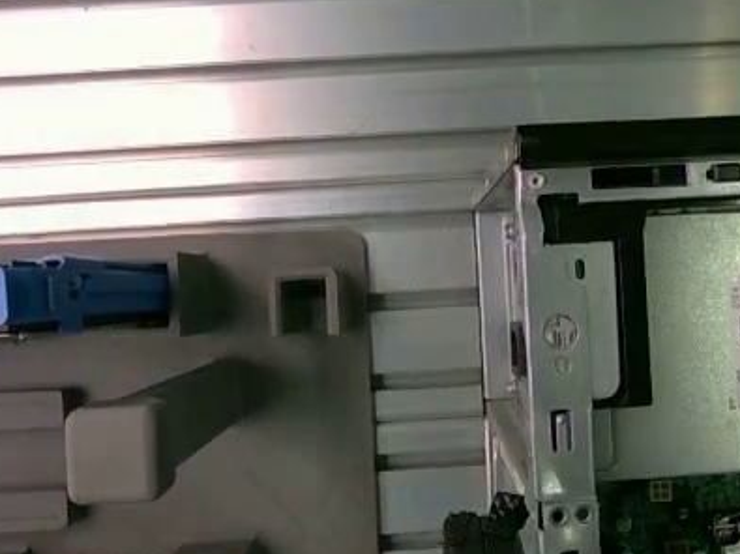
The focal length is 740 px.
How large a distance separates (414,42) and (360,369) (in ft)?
0.543

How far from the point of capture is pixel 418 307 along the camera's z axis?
14.53 inches

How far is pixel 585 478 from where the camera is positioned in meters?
0.196

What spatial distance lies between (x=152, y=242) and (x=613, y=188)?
0.247 metres

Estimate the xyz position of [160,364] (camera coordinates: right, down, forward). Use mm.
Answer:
(-101, 42, 370)

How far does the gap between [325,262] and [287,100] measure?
84 mm

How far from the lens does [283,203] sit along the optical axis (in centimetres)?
37.4

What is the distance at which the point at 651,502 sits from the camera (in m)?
0.336

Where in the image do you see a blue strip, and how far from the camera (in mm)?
[83, 292], 254 mm

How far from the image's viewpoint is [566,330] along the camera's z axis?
196 millimetres

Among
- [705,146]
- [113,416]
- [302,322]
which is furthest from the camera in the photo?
[302,322]

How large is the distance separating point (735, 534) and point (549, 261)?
0.226 metres

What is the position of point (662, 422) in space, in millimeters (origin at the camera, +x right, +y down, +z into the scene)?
(84, 42, 207)

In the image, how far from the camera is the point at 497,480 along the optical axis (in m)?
0.331

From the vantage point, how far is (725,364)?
8.10 inches

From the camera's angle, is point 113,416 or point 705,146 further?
point 113,416

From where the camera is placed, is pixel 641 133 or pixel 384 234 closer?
pixel 641 133

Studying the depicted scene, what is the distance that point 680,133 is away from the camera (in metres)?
0.195
